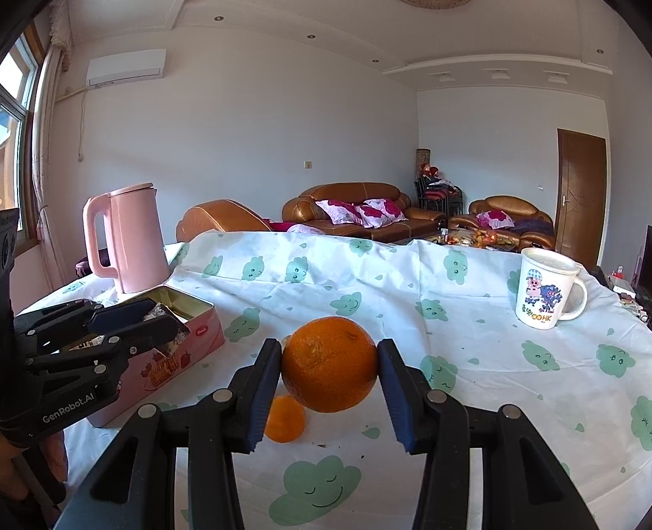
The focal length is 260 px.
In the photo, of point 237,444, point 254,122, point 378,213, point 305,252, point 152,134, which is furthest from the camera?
point 378,213

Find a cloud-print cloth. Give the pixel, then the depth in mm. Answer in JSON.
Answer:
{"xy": [452, 325], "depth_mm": 304}

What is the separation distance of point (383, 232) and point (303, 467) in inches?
102.89

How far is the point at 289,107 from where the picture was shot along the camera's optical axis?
264.0cm

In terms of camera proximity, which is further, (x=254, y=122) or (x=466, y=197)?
(x=466, y=197)

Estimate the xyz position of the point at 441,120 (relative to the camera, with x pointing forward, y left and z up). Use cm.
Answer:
(384.7, -204.9, 260.6)

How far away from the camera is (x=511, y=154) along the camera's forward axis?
3091 mm

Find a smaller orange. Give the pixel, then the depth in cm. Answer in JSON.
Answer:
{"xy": [284, 419], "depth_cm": 15.7}

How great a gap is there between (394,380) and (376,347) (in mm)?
29

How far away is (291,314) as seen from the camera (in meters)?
0.35

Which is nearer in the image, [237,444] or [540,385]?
[237,444]

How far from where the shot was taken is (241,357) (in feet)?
0.86

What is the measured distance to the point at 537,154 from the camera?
9.034ft

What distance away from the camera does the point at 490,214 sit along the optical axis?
2.98m

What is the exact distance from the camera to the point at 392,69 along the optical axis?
3.25 metres

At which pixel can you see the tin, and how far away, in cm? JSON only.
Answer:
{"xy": [196, 346], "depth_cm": 25.1}

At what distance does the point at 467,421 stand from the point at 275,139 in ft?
9.92

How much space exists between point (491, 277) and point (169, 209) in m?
2.51

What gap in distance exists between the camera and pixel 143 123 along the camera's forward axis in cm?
170.4

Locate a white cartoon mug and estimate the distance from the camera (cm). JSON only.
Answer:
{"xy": [546, 291], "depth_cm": 25.3}

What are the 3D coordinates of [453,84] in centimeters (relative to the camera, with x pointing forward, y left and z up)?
(333.6, -218.1, 315.7)
